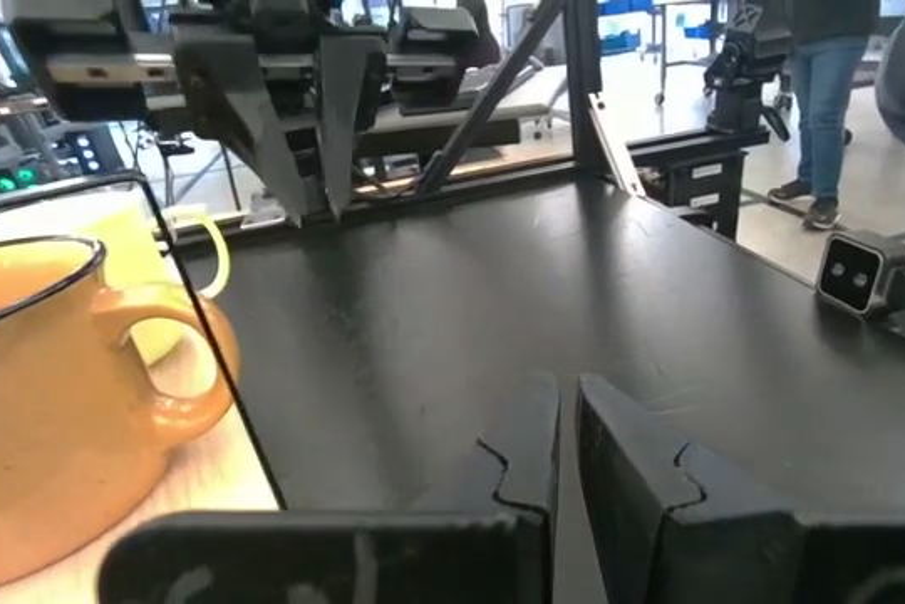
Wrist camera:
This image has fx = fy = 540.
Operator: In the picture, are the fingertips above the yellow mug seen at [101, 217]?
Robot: no
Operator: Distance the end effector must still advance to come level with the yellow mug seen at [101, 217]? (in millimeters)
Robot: 191 mm
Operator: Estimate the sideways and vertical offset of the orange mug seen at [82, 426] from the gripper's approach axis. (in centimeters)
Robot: 16.8 cm left, 5.2 cm down
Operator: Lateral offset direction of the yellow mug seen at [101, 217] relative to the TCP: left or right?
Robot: left
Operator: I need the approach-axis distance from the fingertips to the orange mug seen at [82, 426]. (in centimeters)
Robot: 7.1 cm
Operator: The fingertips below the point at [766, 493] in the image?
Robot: no
